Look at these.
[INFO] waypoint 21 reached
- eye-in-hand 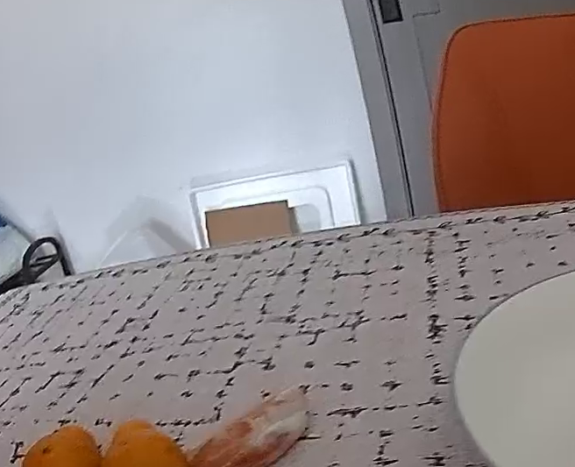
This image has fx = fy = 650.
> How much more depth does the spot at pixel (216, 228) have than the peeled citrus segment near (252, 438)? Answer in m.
about 1.573 m
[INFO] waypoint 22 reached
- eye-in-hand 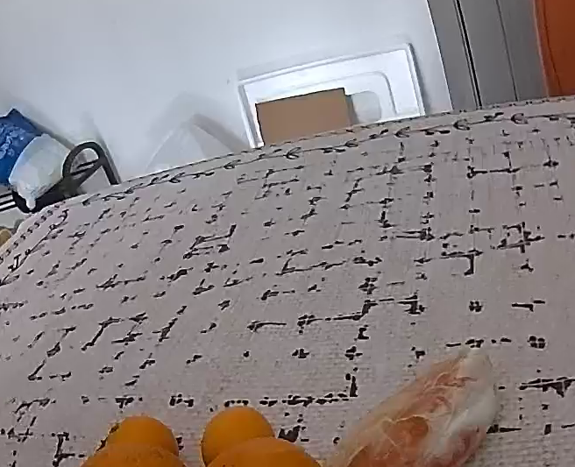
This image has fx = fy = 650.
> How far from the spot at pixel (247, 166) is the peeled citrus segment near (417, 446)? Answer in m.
about 0.318 m
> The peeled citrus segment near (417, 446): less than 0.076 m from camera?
no
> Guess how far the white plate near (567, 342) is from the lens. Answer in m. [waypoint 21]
about 0.277 m
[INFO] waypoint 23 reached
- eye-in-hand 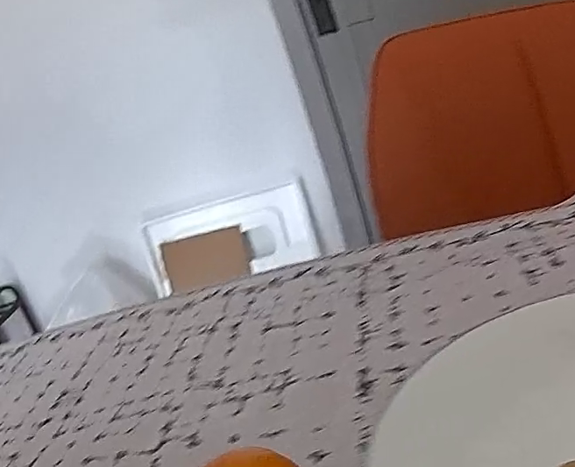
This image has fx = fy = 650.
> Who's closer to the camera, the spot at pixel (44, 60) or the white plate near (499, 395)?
the white plate near (499, 395)
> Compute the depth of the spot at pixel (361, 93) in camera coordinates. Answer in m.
about 1.656 m
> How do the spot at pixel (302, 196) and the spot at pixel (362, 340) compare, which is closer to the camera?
the spot at pixel (362, 340)
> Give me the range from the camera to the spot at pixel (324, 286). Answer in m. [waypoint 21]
about 0.443 m
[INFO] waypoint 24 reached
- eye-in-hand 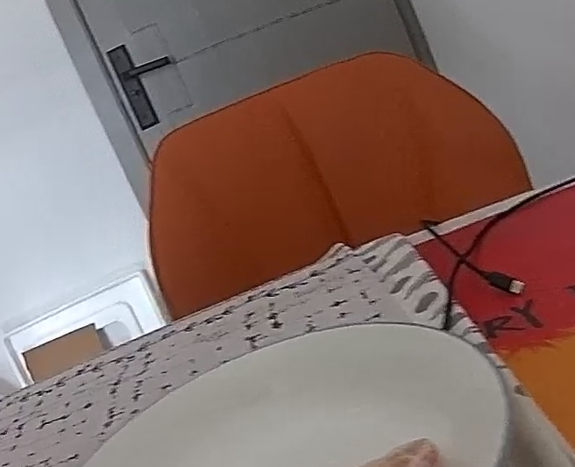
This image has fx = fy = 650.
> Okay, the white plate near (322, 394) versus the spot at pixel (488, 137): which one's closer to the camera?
the white plate near (322, 394)
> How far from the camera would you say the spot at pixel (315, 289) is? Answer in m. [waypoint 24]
about 0.496 m
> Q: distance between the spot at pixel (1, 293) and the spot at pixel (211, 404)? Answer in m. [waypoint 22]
about 0.239 m
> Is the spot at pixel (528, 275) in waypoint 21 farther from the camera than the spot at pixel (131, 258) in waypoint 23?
no
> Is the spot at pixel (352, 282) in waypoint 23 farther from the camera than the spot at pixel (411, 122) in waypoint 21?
no
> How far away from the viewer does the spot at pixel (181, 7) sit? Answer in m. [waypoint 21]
about 1.710 m
